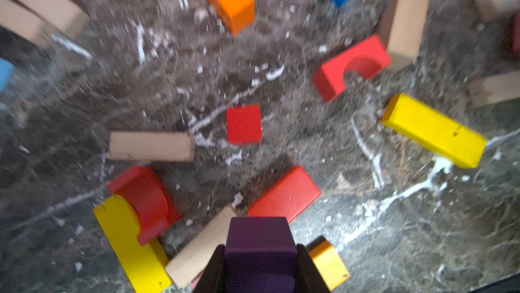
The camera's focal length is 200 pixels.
1. camera to the purple brick located at (260, 252) distance pls
Report lengths in meters. Roughly is fine.
0.08 meters.
